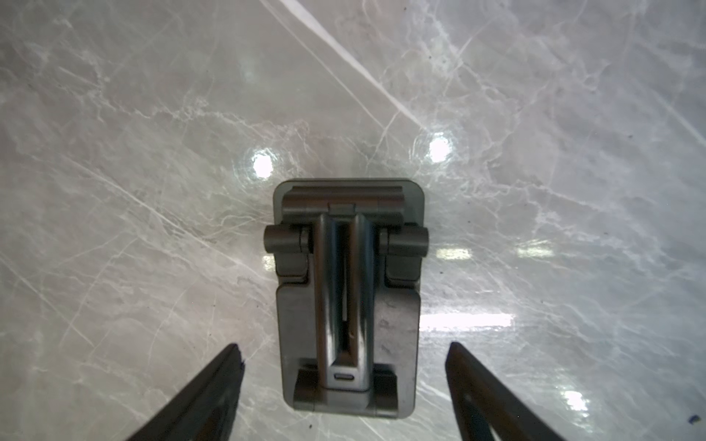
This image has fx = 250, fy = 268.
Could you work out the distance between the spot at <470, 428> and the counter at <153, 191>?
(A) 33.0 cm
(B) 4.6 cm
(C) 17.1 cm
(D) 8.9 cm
(C)
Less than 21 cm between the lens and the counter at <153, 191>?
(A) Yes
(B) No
(A)
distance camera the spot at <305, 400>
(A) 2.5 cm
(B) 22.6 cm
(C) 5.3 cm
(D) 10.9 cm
(D)
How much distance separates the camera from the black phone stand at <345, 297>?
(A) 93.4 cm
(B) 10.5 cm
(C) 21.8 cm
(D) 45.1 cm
(B)
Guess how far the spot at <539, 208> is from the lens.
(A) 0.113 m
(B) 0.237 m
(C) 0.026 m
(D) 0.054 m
(A)
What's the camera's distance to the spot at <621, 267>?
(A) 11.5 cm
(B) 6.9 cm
(A)
